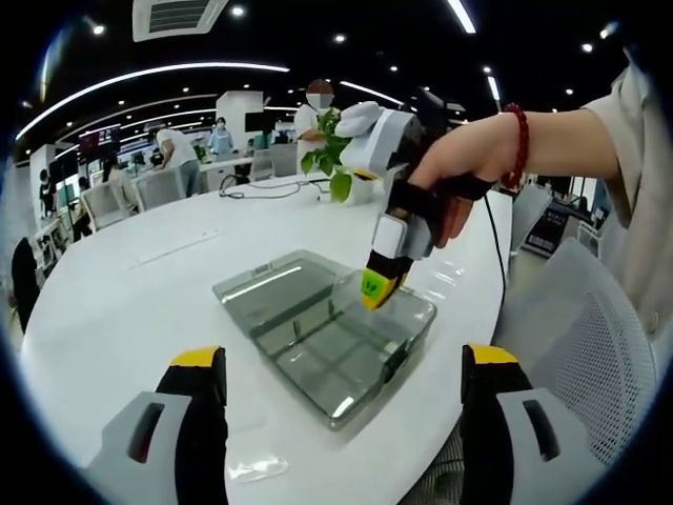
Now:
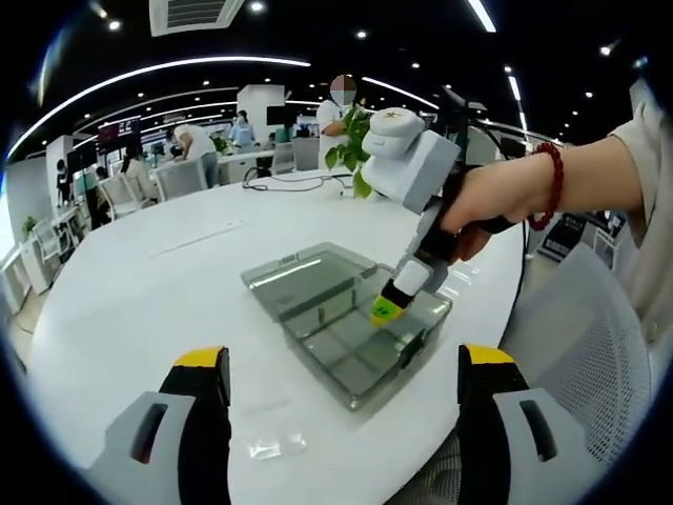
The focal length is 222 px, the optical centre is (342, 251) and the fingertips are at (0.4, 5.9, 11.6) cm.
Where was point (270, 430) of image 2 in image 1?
[249, 452]
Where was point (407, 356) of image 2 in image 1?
[390, 369]
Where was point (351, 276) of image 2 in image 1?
[329, 284]
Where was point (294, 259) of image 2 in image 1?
[268, 268]
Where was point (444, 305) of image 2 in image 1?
[428, 310]
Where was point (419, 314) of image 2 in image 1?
[402, 319]
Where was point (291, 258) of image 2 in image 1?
[265, 267]
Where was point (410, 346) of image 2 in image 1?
[393, 358]
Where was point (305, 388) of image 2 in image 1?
[281, 408]
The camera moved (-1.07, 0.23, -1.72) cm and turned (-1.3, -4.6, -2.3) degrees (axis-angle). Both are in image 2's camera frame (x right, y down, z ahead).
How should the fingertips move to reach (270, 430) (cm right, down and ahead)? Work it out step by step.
Match in image 1: (249, 452)
Lens distortion: too large to triangulate
Depth by eye ≈ 13.8 cm
Right of the camera ≈ -6.2 cm
Down from the camera ≈ 15.6 cm
Offset = (right, down, depth) − fingertips = (-6.2, 15.6, 13.8) − (0.4, 5.9, 11.6) = (-6.6, 9.7, 2.2) cm
Between the fingers? no
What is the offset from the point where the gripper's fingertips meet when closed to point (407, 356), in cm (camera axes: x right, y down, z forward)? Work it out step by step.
Match in image 1: (390, 369)
Lens distortion: too large to triangulate
Depth by eye ≈ 17.7 cm
Right of the camera ≈ 5.9 cm
Down from the camera ≈ 9.4 cm
Offset = (right, down, depth) − fingertips = (5.9, 9.4, 17.7) − (0.4, 5.9, 11.6) = (5.5, 3.5, 6.1) cm
Between the fingers? no
